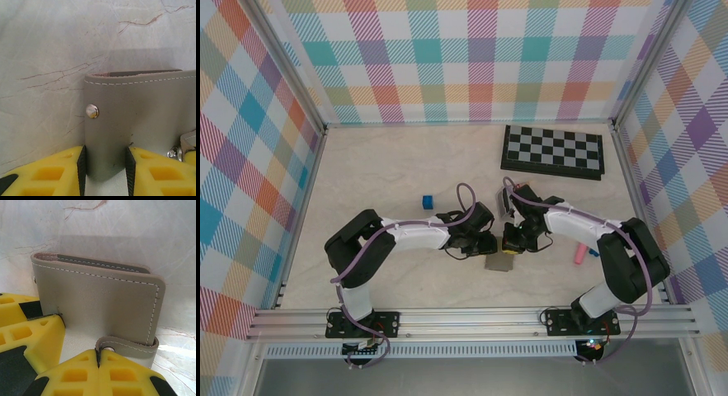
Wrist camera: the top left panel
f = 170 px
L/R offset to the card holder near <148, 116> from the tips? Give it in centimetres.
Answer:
About 2.2 cm to the right, I think.
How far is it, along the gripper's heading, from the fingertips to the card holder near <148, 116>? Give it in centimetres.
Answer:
0.8 cm or so.
